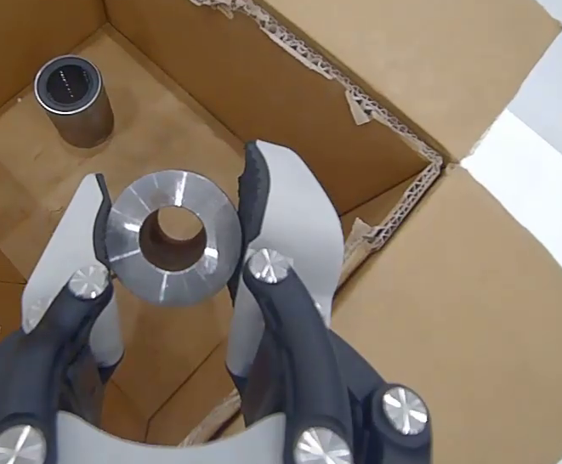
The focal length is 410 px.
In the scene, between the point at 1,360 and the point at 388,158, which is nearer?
the point at 1,360

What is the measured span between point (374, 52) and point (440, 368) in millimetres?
159

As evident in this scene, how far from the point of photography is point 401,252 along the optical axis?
208 millimetres

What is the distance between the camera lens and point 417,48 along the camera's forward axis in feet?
0.744

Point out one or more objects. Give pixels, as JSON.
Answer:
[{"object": "metal ring", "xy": [173, 286]}]

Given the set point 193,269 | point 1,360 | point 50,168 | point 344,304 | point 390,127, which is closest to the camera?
point 1,360

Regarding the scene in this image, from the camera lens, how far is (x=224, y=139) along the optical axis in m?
0.356

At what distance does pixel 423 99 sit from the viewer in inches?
8.78

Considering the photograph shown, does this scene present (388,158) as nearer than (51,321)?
No

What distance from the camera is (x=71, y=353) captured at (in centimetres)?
7.6

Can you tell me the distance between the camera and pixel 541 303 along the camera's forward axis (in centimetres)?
22.3

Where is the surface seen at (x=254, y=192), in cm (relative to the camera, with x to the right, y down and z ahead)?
(-0.7, -1.0, 10.0)

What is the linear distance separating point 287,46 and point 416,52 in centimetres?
7.0

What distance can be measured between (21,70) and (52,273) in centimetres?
31.5

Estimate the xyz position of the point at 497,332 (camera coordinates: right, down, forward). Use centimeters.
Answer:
(9.9, 4.6, 21.4)

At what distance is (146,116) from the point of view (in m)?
0.343

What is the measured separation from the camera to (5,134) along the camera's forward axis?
0.310m
